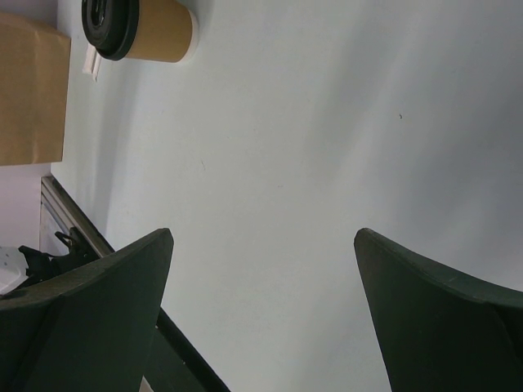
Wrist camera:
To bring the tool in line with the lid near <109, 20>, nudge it left.
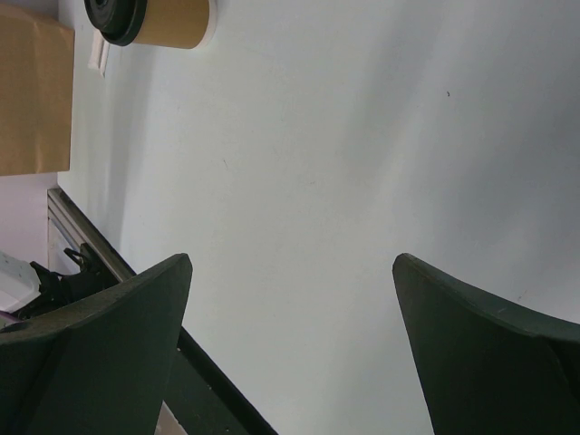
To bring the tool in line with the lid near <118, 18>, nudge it left.
